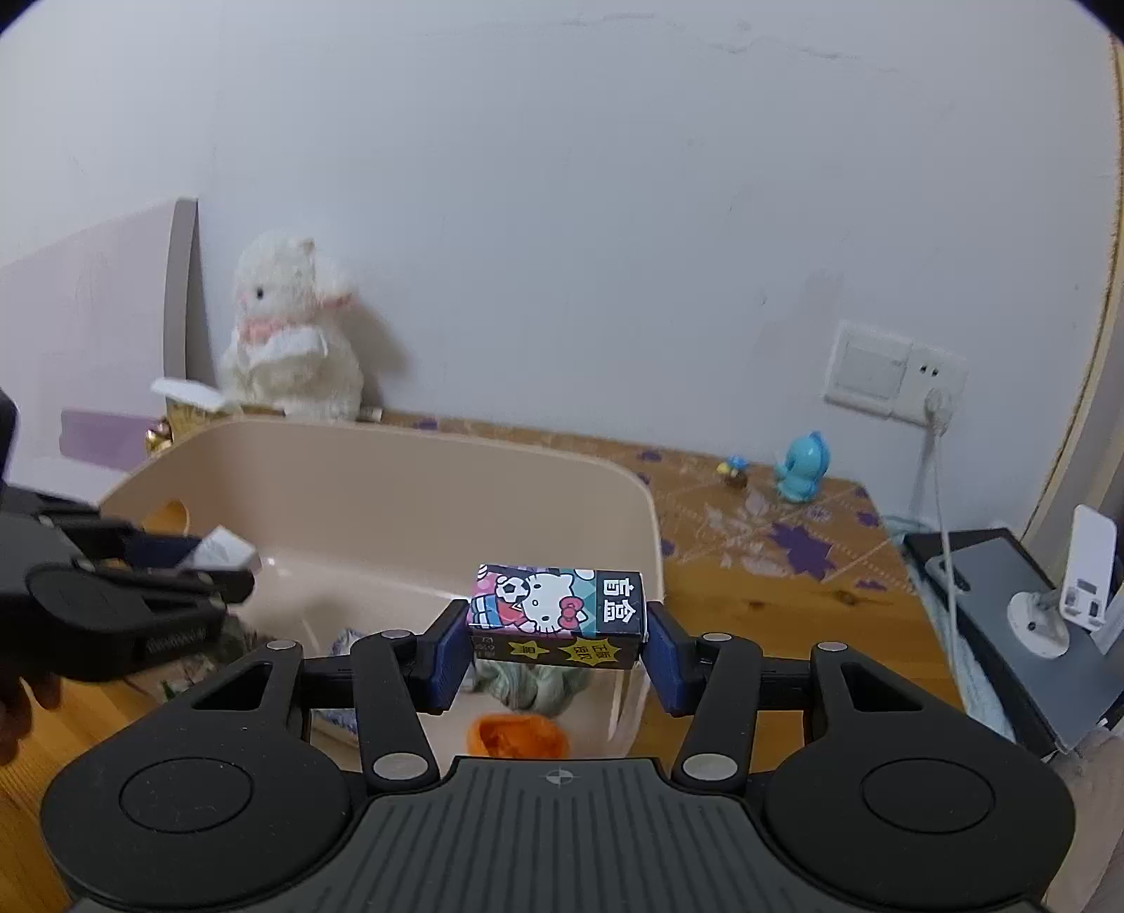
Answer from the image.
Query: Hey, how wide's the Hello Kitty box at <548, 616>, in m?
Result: 0.025 m
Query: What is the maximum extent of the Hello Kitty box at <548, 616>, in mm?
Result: 44 mm
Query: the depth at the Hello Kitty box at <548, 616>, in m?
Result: 0.129 m
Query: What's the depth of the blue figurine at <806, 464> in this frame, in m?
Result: 0.465 m
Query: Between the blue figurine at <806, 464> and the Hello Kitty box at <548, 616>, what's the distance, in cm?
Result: 41.6 cm
